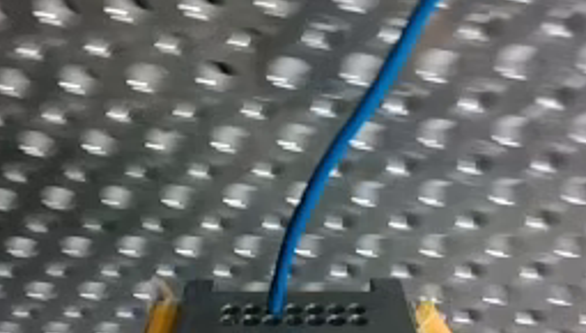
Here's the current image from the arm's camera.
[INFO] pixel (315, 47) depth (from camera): 19 centimeters
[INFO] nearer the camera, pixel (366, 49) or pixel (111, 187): Pixel (366, 49)
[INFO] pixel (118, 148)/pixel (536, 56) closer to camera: Pixel (536, 56)
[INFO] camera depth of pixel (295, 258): 23 centimeters
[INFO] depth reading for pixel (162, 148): 21 centimeters
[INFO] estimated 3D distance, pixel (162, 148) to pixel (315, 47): 6 centimeters
